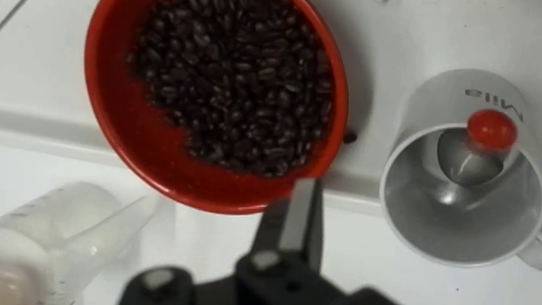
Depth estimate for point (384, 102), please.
37.8 centimeters
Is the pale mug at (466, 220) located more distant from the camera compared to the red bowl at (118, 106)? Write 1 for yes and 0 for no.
0
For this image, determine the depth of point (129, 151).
39.8 centimeters
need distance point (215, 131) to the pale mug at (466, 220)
17.6 centimeters
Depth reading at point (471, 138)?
27.8 centimeters
